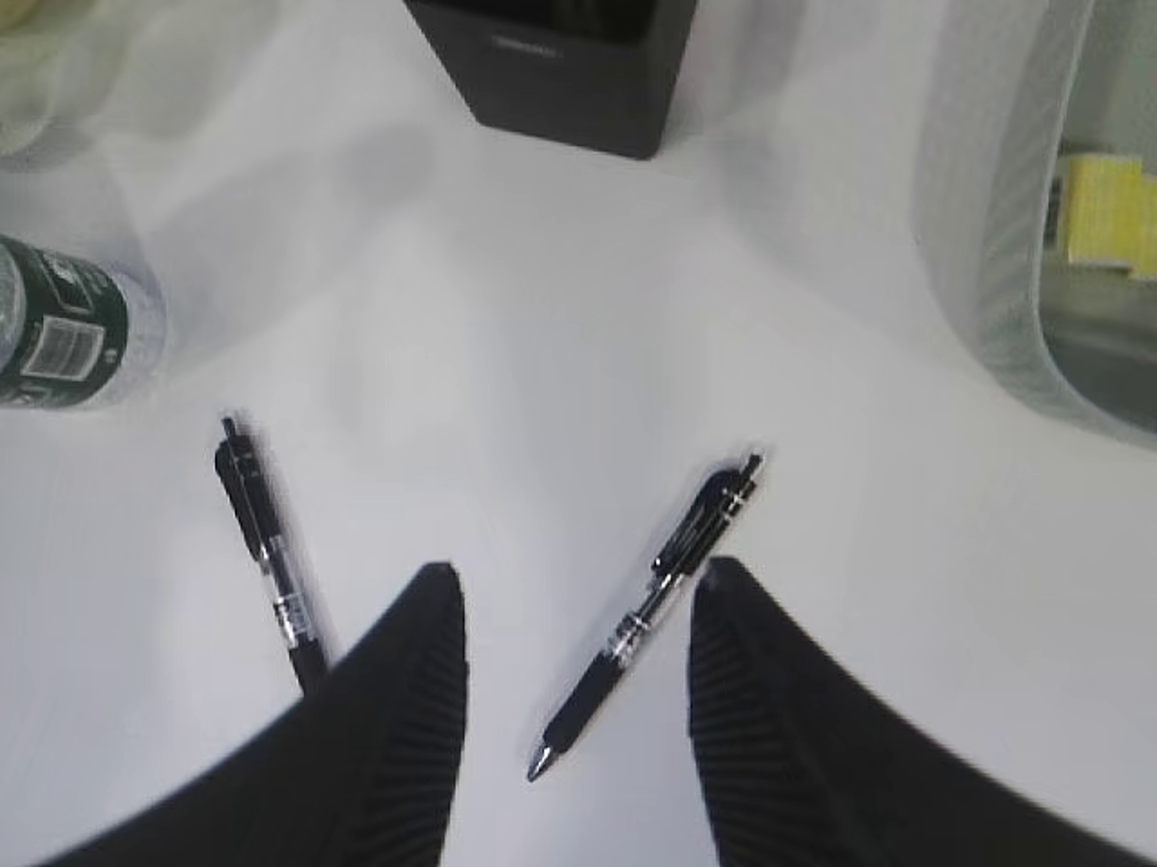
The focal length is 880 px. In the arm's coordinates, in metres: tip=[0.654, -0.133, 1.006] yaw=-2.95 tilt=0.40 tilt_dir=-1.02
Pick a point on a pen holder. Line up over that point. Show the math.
Pen holder: pixel (563, 74)
Where the gripper would land: (647, 437)
Gap right in the image ≈ -0.024 m
Gap up in the image ≈ 0.119 m
Image right, in the arm's axes = (cos(yaw), sin(yaw)) = (cos(-2.95), sin(-2.95)) = (-0.982, -0.190)
Image up, in the arm's axes = (-sin(yaw), cos(yaw)) = (0.190, -0.982)
Move = gap right × image right + gap up × image up = -0.024 × (-0.982, -0.190) + 0.119 × (0.190, -0.982) = (0.046, -0.112) m
Target = tip + move = (0.654, -0.133) + (0.046, -0.112) = (0.700, -0.245) m
Length of the move = √(0.046² + (-0.112)²) = 0.121 m
Lined up before moving (within 0.02 m)? 0.121 ≥ 0.02, so no
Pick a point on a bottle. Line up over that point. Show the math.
Bottle: pixel (64, 326)
Where the gripper would land: (647, 437)
Gap right in the image ≈ -0.196 m
Gap up in the image ≈ 0.042 m
Image right, in the arm's axes = (cos(yaw), sin(yaw)) = (cos(-2.95), sin(-2.95)) = (-0.982, -0.190)
Image up, in the arm's axes = (-sin(yaw), cos(yaw)) = (0.190, -0.982)
Move = gap right × image right + gap up × image up = -0.196 × (-0.982, -0.190) + 0.042 × (0.190, -0.982) = (0.200, -0.004) m
Target = tip + move = (0.654, -0.133) + (0.200, -0.004) = (0.854, -0.137) m
Length of the move = √(0.200² + (-0.004)²) = 0.200 m
Lined up before moving (within 0.02 m)? 0.200 ≥ 0.02, so no
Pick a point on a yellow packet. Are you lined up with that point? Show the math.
Yellow packet: pixel (1103, 206)
Where the gripper would land: (647, 437)
Gap right in the image ≈ 0.151 m
Gap up in the image ≈ 0.081 m
Image right, in the arm's axes = (cos(yaw), sin(yaw)) = (cos(-2.95), sin(-2.95)) = (-0.982, -0.190)
Image up, in the arm's axes = (-sin(yaw), cos(yaw)) = (0.190, -0.982)
Move = gap right × image right + gap up × image up = 0.151 × (-0.982, -0.190) + 0.081 × (0.190, -0.982) = (-0.133, -0.108) m
Target = tip + move = (0.654, -0.133) + (-0.133, -0.108) = (0.521, -0.241) m
Length of the move = √((-0.133)² + (-0.108)²) = 0.171 m
Lined up (within 0.02 m)? 0.171 ≥ 0.02, so no
